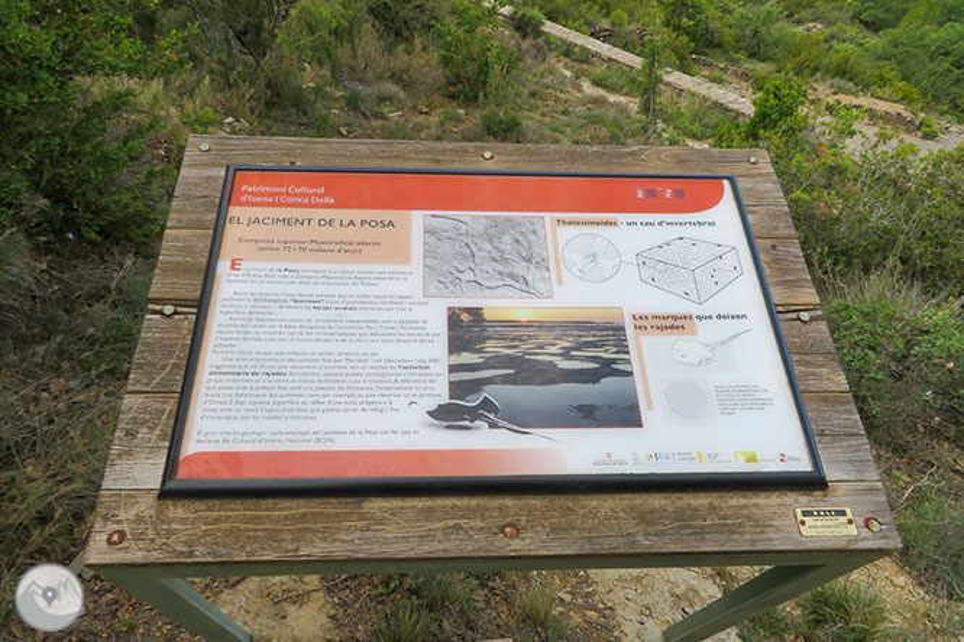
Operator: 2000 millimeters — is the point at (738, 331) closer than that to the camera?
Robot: Yes.
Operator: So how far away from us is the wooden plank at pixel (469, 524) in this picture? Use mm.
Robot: 869 millimeters.
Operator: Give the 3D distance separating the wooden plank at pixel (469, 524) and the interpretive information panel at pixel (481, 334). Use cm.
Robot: 29.7 centimeters.
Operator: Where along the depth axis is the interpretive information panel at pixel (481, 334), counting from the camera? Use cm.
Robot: 95.6 centimeters.
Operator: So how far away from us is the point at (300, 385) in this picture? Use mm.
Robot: 897 millimeters.
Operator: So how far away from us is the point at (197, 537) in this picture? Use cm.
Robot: 83.2 centimeters.
